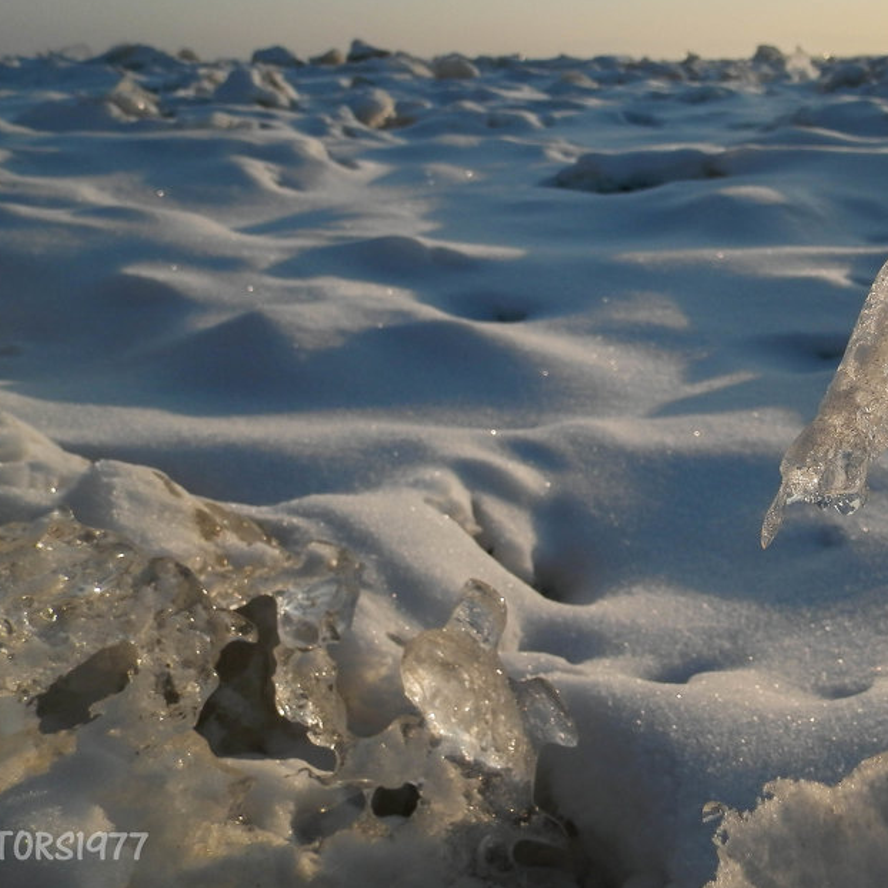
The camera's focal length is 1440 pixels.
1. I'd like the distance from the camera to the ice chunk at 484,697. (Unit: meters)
0.654
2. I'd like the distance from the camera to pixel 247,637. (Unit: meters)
0.705
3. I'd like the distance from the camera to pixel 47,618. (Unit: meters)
0.655
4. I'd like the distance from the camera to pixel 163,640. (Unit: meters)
0.661
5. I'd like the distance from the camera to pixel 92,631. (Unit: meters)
0.656
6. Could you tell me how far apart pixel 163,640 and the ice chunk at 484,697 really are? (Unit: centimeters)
15.0
